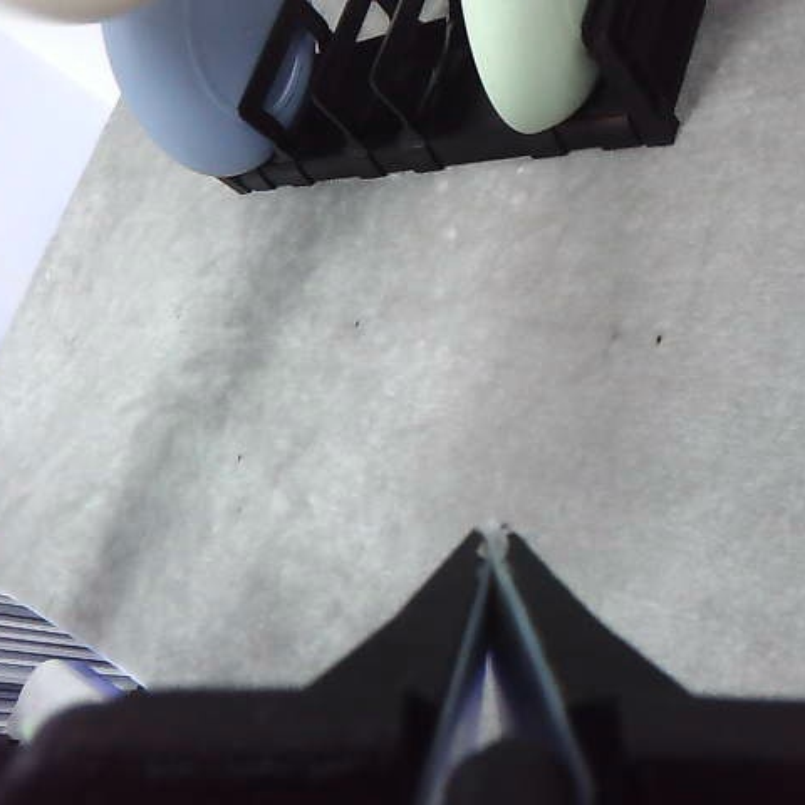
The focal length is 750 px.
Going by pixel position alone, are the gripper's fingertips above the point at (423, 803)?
yes
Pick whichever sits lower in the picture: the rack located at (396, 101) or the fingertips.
the fingertips
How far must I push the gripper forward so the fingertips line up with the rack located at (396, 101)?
37.9cm
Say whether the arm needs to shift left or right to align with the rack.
left
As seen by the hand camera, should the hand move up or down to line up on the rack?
up
